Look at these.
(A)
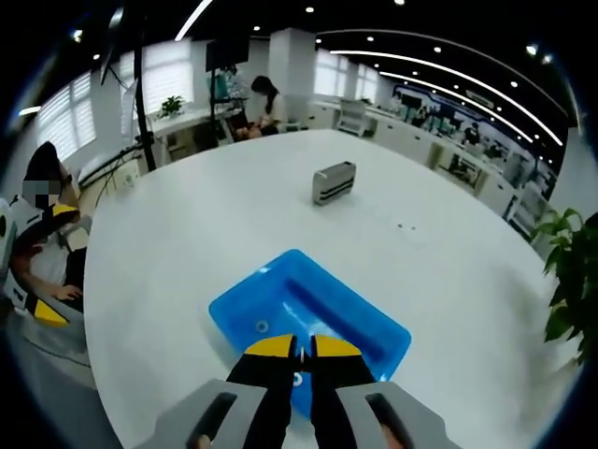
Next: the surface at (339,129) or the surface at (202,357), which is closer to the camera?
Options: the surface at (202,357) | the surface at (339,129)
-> the surface at (202,357)
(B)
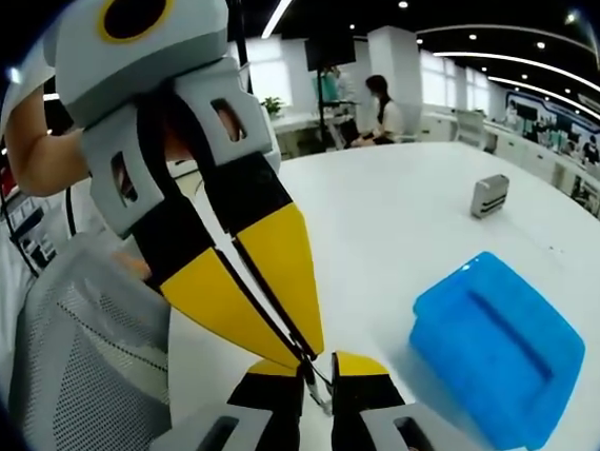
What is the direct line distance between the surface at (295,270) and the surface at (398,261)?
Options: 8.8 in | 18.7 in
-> 8.8 in
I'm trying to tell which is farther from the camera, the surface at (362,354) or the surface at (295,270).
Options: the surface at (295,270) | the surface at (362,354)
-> the surface at (362,354)
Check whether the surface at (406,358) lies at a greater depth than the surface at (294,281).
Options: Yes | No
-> Yes
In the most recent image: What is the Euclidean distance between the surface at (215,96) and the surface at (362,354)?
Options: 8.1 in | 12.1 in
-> 8.1 in
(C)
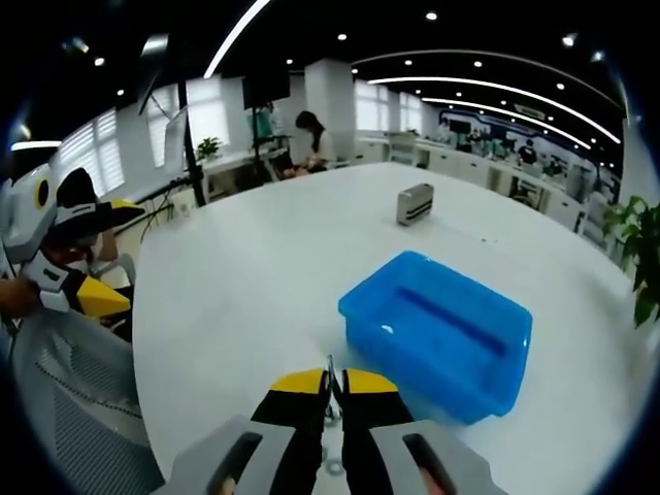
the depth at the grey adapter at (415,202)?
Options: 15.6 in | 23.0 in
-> 15.6 in
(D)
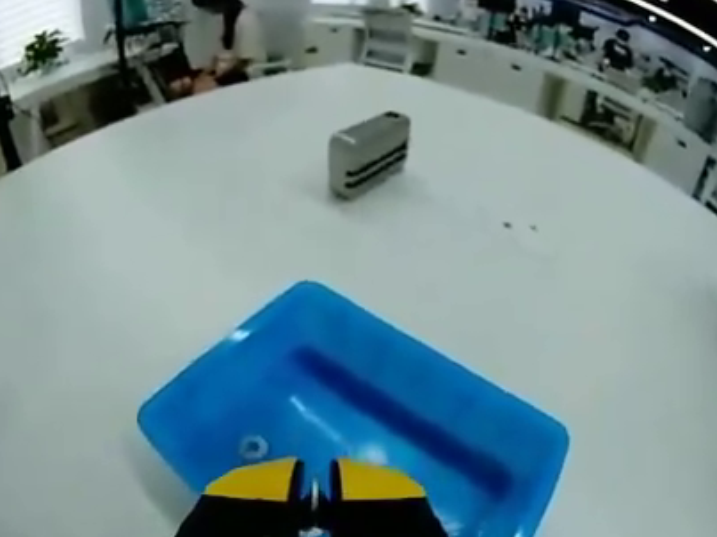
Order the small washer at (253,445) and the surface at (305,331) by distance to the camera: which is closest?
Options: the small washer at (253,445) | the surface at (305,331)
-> the small washer at (253,445)
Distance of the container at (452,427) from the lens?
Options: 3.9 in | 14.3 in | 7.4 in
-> 7.4 in
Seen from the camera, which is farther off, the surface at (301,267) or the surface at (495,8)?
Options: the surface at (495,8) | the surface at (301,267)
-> the surface at (495,8)
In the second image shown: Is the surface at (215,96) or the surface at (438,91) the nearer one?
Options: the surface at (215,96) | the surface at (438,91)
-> the surface at (215,96)
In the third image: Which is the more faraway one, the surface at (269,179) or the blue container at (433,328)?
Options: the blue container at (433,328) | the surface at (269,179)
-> the surface at (269,179)
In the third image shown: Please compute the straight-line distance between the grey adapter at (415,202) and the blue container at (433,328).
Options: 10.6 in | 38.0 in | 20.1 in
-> 10.6 in
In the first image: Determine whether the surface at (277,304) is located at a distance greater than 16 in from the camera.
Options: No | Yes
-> No
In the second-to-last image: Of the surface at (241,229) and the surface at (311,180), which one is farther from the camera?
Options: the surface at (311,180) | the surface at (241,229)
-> the surface at (311,180)
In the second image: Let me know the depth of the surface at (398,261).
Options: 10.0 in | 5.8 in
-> 10.0 in
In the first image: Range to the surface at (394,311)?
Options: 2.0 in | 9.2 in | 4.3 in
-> 9.2 in
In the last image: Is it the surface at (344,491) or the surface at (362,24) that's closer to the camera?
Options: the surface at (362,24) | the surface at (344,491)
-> the surface at (344,491)
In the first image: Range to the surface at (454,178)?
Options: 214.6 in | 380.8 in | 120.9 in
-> 120.9 in
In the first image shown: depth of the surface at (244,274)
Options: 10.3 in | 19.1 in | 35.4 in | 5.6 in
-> 10.3 in
